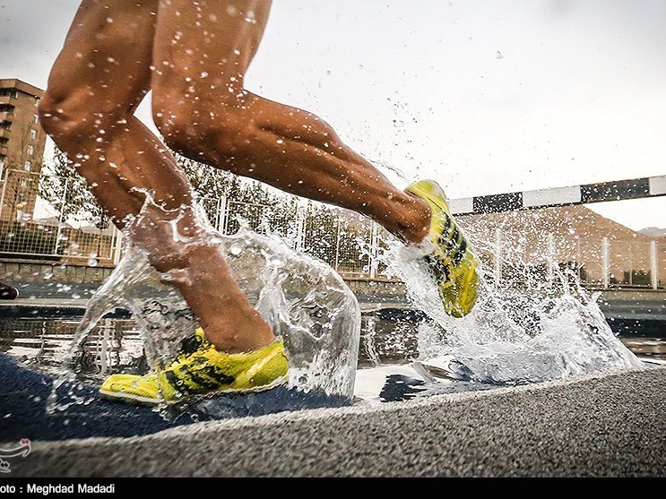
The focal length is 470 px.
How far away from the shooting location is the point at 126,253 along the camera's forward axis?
1243mm

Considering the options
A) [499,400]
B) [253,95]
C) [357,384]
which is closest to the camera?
[499,400]

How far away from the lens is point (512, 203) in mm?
5069

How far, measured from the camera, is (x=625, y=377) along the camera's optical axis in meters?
1.20

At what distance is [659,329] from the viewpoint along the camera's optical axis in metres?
3.65

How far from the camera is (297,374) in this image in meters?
1.25

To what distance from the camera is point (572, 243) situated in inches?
289

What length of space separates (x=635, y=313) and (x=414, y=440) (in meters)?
5.74

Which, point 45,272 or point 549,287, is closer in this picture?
point 549,287

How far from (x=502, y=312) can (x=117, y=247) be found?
559 cm

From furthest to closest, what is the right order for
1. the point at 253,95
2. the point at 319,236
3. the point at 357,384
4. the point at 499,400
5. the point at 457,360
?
the point at 319,236 → the point at 457,360 → the point at 357,384 → the point at 253,95 → the point at 499,400

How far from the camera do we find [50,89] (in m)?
1.21

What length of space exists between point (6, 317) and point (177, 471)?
3.15m

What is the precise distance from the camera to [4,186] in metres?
6.06

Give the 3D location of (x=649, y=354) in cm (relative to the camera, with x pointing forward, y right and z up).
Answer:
(220, 151, -50)

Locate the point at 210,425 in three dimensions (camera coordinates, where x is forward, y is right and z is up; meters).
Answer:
(0.66, -0.17, -0.25)

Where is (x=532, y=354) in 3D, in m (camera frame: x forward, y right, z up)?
(1.60, 0.69, -0.36)

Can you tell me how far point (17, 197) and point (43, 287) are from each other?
1.48 m

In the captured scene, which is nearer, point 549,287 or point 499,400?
point 499,400

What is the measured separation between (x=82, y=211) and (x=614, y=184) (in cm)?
601

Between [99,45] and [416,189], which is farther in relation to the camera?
[416,189]

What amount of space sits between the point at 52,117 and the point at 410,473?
3.99 ft

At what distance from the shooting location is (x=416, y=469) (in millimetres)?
535
